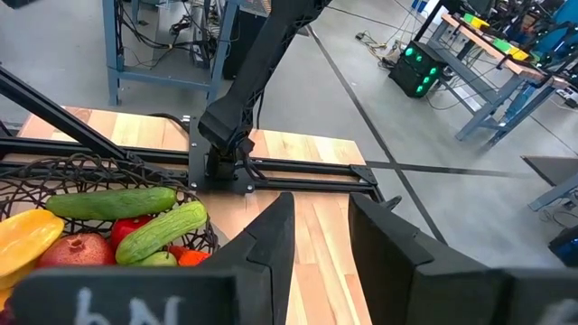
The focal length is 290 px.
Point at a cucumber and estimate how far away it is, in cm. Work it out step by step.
Position in the image: (113, 204)
Opposite edges: (110, 190), (112, 219)
Span in the image = √((112 − 110)² + (219 − 190)²) = 29 px
Physical span ≈ 4.1 cm
Distance from the camera = focal length × physical span / span in the image = 290 × 4.1 / 29 = 41.0 cm
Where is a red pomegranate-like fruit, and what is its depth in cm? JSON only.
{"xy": [83, 248], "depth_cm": 33.1}
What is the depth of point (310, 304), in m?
0.47
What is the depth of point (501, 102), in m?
2.74
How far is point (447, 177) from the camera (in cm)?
252.4
